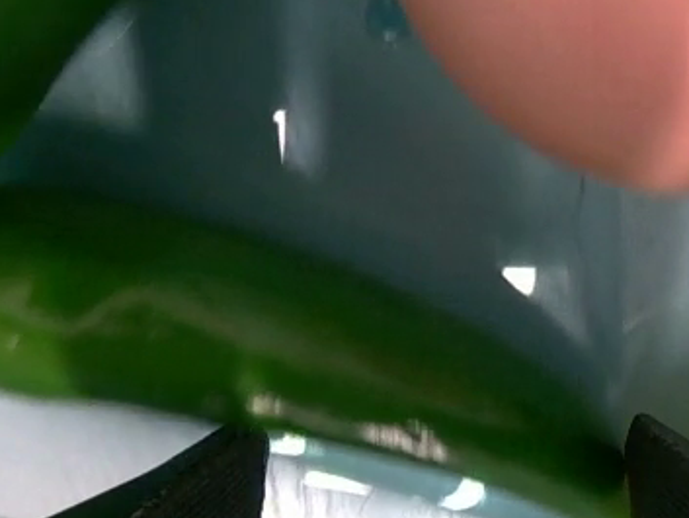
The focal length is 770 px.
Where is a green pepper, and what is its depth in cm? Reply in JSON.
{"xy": [43, 292], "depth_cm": 10.8}
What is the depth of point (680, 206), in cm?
12.9
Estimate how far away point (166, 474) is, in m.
0.117
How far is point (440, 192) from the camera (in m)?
0.125
